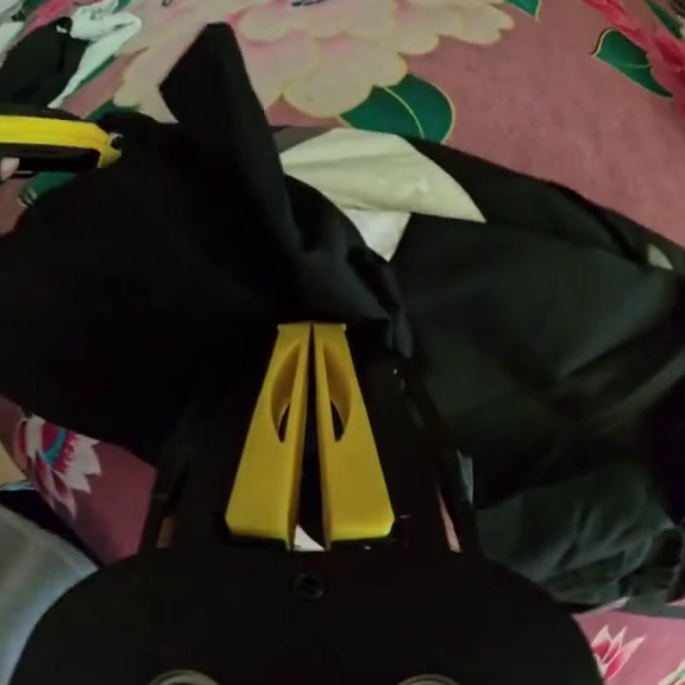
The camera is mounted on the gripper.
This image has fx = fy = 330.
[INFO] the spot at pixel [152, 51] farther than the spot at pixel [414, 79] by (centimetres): 5.0
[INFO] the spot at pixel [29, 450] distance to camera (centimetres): 25.6
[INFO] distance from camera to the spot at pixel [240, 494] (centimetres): 6.4
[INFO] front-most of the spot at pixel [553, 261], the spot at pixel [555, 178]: spot at pixel [553, 261]
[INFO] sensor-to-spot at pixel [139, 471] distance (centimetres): 24.4
